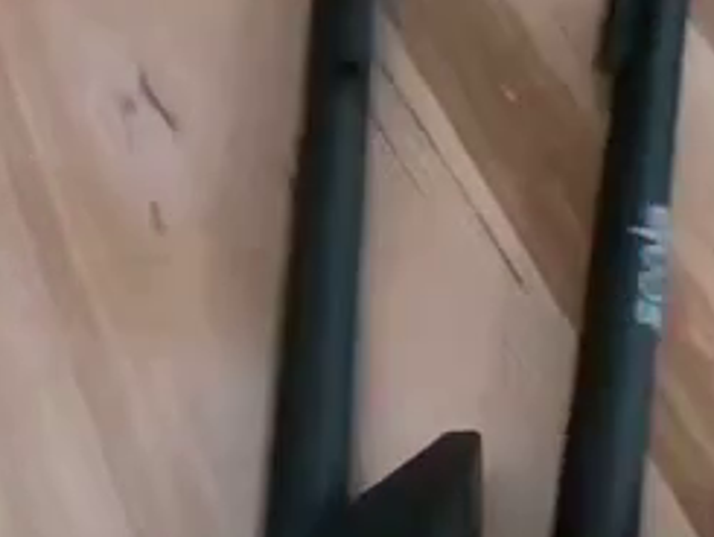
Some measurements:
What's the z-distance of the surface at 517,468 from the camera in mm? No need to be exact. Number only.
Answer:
111
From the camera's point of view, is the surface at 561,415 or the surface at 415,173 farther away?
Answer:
surface at 415,173
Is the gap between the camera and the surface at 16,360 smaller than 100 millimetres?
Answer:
No.
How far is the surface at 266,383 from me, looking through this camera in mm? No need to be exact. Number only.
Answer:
121
